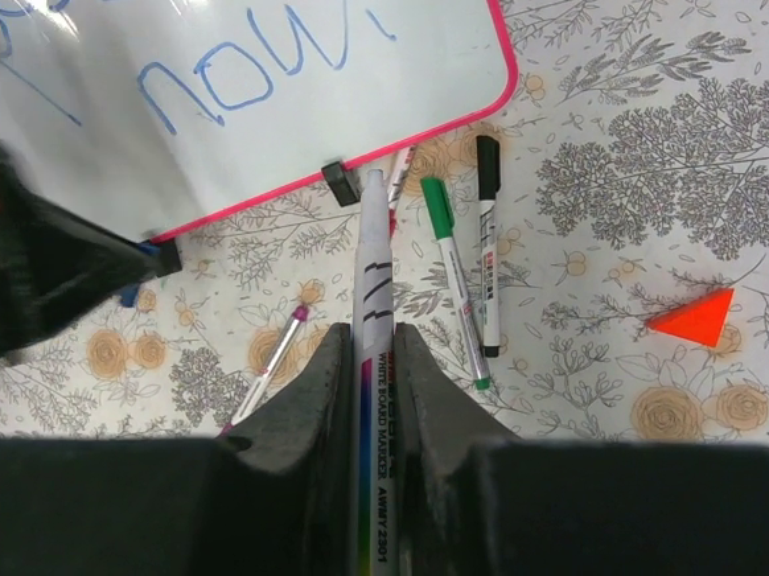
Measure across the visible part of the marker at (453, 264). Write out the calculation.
True size ≈ 14.0 cm
Endpoints: (431, 177), (486, 387)
Size in pixels = √((486 - 431)² + (387 - 177)²) = 217 px
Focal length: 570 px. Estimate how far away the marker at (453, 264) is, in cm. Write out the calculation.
Distance from the camera = focal length · true size / size in pixels = 570 · 14.0 / 217 = 36.8 cm
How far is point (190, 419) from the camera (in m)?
0.432
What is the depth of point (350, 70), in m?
0.330
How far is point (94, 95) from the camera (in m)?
0.340
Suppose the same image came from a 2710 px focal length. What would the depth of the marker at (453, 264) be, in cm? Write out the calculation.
Distance from the camera = focal length · true size / size in pixels = 2710 · 14.0 / 217 = 174.8 cm
